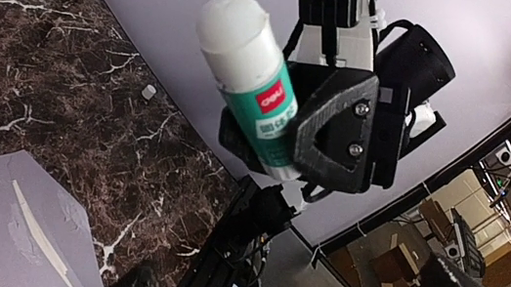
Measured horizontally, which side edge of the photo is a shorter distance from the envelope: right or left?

left

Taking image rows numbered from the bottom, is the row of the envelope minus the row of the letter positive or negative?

negative

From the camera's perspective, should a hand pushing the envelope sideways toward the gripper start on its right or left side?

left

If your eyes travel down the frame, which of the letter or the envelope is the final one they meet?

the envelope

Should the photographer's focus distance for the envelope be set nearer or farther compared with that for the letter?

farther

